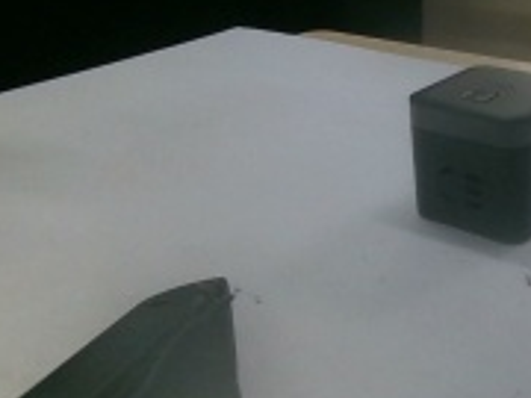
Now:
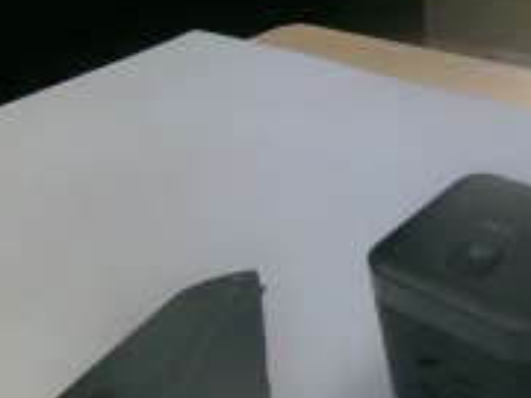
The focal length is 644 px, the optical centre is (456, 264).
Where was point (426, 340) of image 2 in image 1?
[445, 152]
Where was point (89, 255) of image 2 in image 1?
[178, 149]
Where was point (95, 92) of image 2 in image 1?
[161, 60]
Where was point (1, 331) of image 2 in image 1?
[119, 186]
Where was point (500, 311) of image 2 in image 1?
[497, 115]
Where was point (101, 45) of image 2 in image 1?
[146, 44]
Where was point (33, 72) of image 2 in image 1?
[88, 61]
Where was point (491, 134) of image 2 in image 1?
hidden
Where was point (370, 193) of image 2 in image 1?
[393, 117]
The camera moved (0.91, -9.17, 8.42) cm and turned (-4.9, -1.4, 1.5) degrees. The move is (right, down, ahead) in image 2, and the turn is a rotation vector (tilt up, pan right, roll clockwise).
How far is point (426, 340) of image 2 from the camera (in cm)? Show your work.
Same point in image 1: (445, 152)
Lens distortion: small
Corrected for the turn = (445, 152) rotated by (4.9, 1.4, -1.5) degrees = (457, 94)
Shift in y = 94 - 340 = -246 px
Pixels from centre = 94 - 264 = -170 px
Depth = (focal length × move down - pixels from centre × move ahead) / shift = (644 × (-9.17) - (-170) × 8.42) / (-246) = (-5905.48 - (-1431.4)) / (-246) = -4474.08 / (-246) = 18.2 cm
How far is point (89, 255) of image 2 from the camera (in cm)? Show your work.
Same point in image 1: (178, 149)
Lens distortion: small
Corrected for the turn = (178, 149) rotated by (4.9, 1.4, -1.5) degrees = (188, 100)
Shift in y = 100 - 255 = -155 px
Pixels from centre = 100 - 264 = -164 px
Depth = (focal length × move down - pixels from centre × move ahead) / shift = (644 × (-9.17) - (-164) × 8.42) / (-155) = (-5905.48 - (-1380.88)) / (-155) = -4524.6 / (-155) = 29.2 cm
